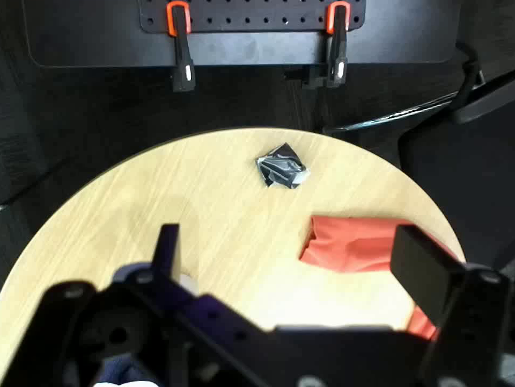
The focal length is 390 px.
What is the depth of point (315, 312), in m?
0.728
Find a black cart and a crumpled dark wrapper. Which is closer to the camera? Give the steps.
Black cart: pixel (95, 40), depth ≈ 54.3 cm
Crumpled dark wrapper: pixel (282, 168), depth ≈ 61.4 cm
Comparison: 54.3 < 61.4
Answer: black cart
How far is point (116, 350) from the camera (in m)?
0.117
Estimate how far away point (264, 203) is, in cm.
64.7
